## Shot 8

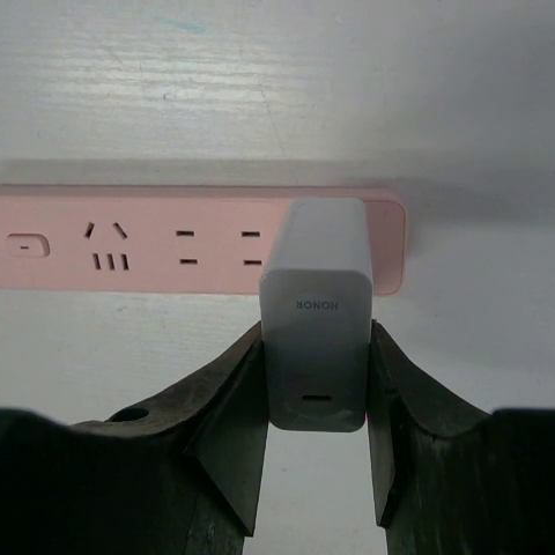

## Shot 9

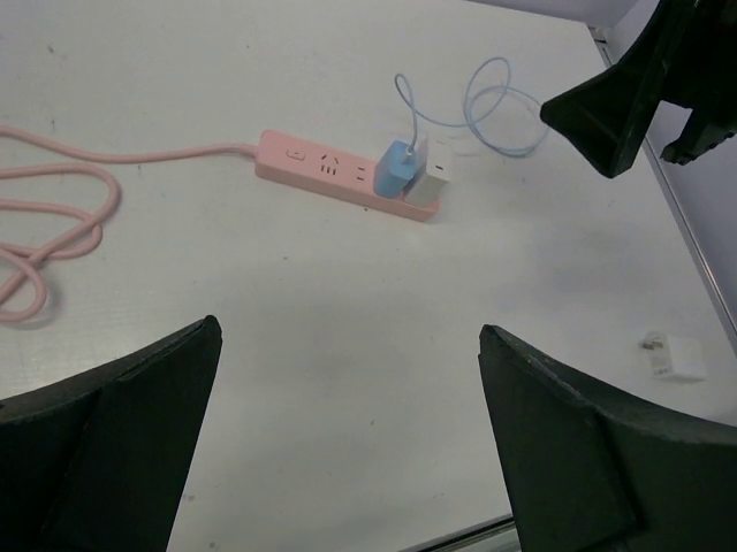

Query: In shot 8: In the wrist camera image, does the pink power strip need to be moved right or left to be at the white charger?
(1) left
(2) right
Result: 2
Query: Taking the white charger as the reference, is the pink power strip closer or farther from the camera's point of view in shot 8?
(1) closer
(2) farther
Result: 2
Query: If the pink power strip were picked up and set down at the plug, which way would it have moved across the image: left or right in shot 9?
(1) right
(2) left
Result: 1
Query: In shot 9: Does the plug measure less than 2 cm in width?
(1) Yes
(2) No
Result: 2
